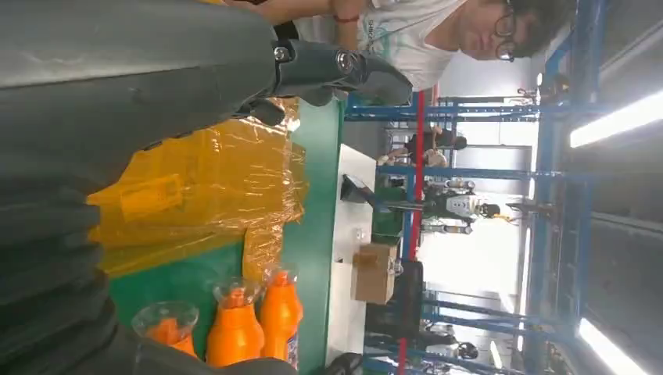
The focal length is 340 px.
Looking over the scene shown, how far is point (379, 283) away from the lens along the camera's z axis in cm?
121.4

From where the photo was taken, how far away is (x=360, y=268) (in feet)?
3.99

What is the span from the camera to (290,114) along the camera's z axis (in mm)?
639

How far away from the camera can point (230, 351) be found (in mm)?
424

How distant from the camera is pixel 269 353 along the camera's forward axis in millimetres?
518
